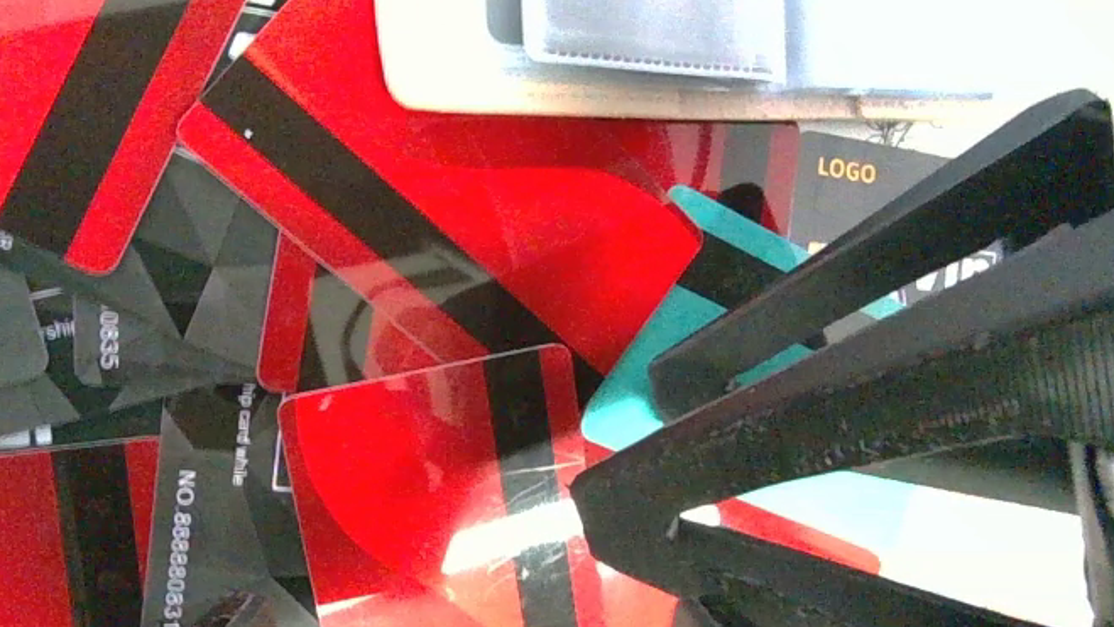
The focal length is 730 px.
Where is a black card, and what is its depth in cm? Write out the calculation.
Location: (218, 511)
Edges: (152, 515), (294, 512)
Span in the image = sqrt((294 - 152)**2 + (515 - 512)**2) = 142 px
Actual span ~ 2.3 cm
Depth = focal length * actual span / span in the image = 730 * 2.3 / 142 = 11.8 cm
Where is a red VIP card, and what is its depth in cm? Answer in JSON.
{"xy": [114, 32], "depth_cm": 11.4}
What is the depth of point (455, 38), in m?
0.12
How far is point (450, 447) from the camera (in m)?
0.13
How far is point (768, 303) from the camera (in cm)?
12.5
